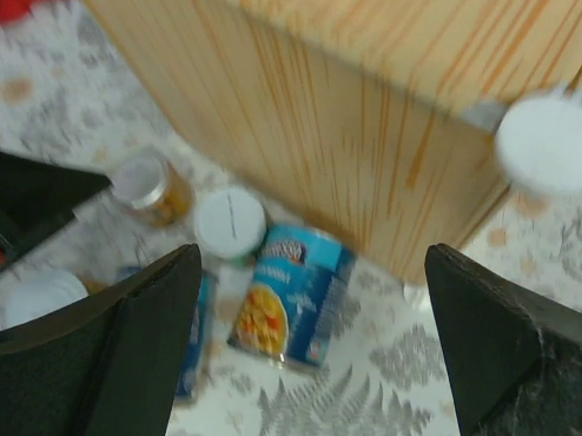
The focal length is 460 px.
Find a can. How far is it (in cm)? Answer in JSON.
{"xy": [286, 316], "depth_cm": 36.3}
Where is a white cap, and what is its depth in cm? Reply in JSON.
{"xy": [230, 218], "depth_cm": 41.0}
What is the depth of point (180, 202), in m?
0.458
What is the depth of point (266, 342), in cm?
35.7
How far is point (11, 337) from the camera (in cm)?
7.7
